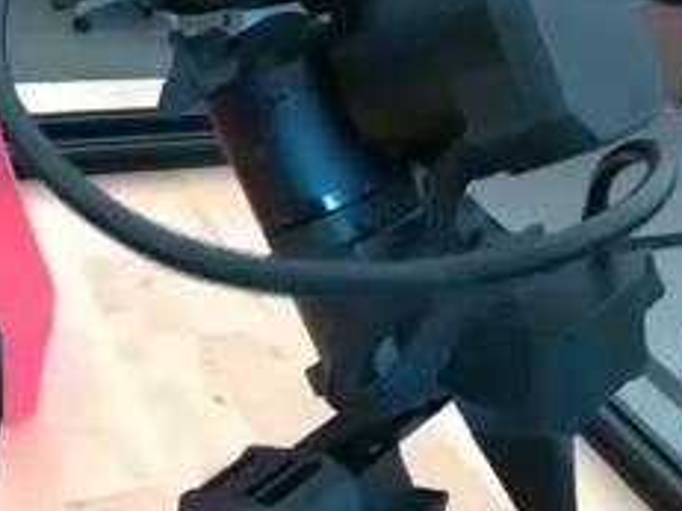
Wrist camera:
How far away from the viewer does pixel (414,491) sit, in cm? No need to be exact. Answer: I'd estimate 30 cm.
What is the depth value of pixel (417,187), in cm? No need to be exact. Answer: The camera is 28 cm from pixel (417,187).
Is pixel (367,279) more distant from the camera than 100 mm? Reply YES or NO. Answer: YES
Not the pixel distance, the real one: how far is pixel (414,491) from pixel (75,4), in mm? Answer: About 3504 mm apart.
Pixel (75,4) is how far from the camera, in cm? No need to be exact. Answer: It's about 349 cm away.
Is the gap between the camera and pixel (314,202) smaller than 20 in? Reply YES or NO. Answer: YES
